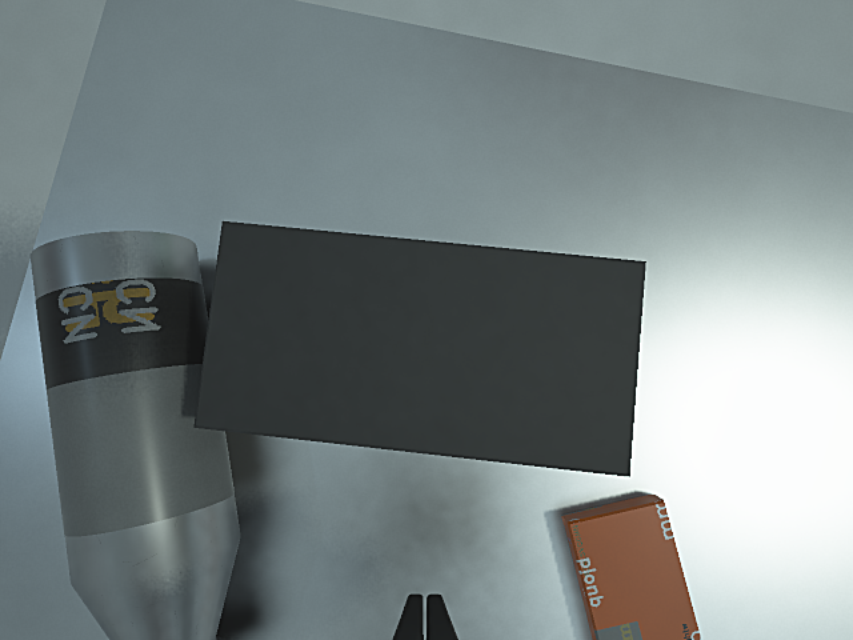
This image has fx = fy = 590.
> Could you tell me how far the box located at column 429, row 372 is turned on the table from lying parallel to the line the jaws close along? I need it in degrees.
~6 degrees
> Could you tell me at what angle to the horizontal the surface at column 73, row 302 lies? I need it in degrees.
~4 degrees
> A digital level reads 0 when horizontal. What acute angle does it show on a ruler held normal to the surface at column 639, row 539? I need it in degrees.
~90 degrees
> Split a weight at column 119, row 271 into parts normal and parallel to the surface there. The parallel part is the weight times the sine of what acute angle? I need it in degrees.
~26 degrees
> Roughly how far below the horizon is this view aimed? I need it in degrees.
~84 degrees
